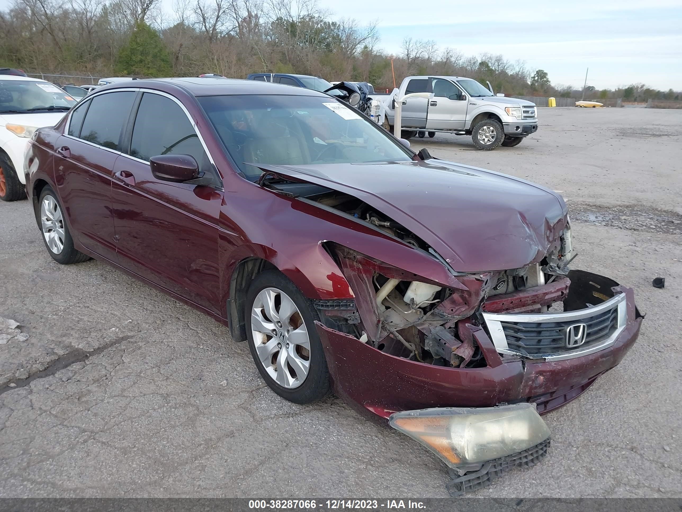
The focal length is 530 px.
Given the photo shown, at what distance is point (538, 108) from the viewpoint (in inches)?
1754

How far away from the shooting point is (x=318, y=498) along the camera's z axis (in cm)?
234

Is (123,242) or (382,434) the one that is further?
(123,242)

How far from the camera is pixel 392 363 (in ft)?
7.95

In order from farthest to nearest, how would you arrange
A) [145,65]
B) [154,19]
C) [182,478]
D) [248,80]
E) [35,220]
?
[154,19]
[145,65]
[35,220]
[248,80]
[182,478]

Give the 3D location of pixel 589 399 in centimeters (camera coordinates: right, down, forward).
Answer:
(145, 84, 308)

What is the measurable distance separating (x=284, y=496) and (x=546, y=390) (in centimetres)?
130

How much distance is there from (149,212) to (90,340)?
1.01 metres

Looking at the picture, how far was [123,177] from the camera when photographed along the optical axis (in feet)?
12.6

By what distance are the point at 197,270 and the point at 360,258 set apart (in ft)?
4.15

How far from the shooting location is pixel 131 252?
3.94 metres

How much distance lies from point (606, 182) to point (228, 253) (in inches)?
344

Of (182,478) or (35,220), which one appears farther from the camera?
(35,220)

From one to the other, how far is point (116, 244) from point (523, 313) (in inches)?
119

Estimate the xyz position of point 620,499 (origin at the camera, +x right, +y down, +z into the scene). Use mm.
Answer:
(1226, 1068, 2326)

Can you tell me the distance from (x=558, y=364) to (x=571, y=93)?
76.2m

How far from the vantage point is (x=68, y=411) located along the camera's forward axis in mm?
2930

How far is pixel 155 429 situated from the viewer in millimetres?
2795

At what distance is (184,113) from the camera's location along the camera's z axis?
140 inches

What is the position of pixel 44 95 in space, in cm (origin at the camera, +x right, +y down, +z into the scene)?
(-479, -260, 855)

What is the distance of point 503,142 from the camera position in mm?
15688

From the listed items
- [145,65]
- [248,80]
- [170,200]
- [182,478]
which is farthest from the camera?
[145,65]

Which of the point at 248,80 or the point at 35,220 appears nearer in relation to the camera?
the point at 248,80
